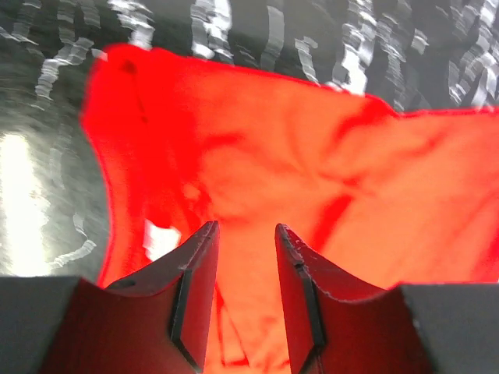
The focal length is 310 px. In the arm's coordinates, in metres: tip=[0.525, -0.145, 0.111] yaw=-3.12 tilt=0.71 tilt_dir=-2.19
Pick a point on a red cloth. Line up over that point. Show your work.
Red cloth: at (311, 171)
Where the gripper would land: (193, 182)
Offset right in the image ≈ 0.106 m
Offset up in the image ≈ -0.002 m
Image right, in the arm's axes = (cos(yaw), sin(yaw)) = (cos(-3.12), sin(-3.12)) = (-1.000, -0.022)
Image up, in the arm's axes = (-sin(yaw), cos(yaw)) = (0.022, -1.000)
Move = offset right × image right + offset up × image up = 0.106 × (-1.000, -0.022) + (-0.002) × (0.022, -1.000) = (-0.106, 0.000) m
New position = tip + move = (0.525, -0.145) + (-0.106, 0.000) = (0.419, -0.145) m
Length of the move = √((-0.106)² + 0.000²) = 0.106 m
Lined up already (within 0.02 m)? 0.106 ≥ 0.02, so no
